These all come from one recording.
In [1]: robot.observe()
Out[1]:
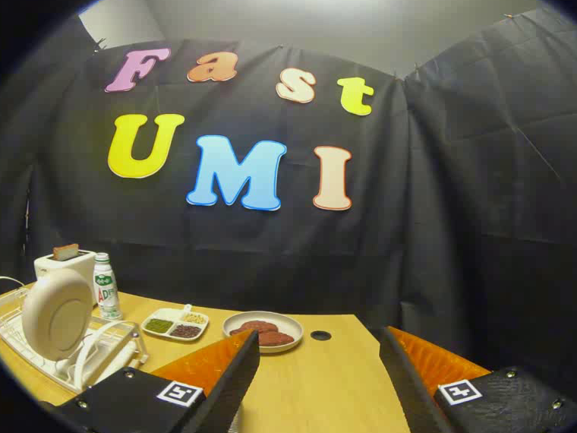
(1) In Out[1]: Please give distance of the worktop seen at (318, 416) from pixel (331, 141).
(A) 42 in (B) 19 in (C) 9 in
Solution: (A)
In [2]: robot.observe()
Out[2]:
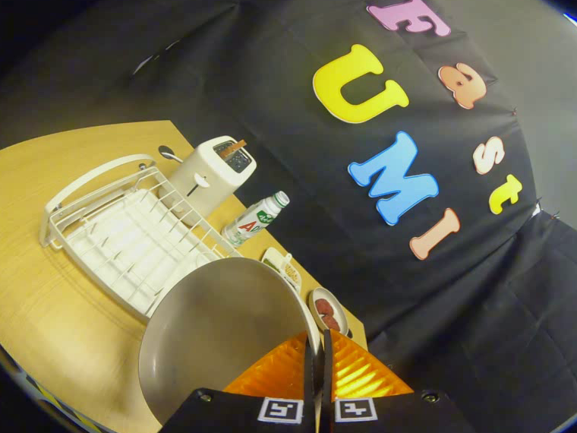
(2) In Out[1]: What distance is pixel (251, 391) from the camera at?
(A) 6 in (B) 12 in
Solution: (B)
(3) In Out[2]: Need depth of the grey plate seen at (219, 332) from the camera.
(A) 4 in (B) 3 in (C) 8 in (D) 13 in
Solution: (C)
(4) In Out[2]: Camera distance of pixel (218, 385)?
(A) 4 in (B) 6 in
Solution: (B)
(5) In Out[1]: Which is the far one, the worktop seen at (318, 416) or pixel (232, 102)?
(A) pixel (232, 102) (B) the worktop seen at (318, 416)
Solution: (A)
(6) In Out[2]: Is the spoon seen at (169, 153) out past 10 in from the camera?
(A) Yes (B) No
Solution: (A)
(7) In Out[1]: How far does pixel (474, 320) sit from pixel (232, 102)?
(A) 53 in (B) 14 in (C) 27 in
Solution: (A)
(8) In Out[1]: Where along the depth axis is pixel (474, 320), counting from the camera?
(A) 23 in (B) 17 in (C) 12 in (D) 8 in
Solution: (A)
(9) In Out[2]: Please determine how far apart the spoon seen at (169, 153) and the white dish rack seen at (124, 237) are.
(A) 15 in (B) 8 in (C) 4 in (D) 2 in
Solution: (A)
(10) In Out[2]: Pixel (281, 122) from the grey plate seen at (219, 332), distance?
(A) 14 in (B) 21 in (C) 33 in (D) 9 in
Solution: (C)
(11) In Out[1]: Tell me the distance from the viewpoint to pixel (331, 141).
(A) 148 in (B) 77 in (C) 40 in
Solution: (C)
